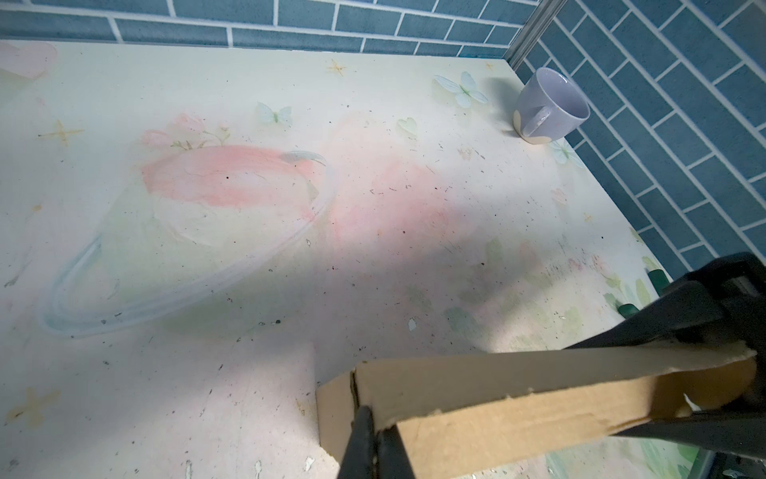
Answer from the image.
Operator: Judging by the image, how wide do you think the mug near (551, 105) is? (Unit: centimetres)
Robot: My estimate is 13.1 cm.
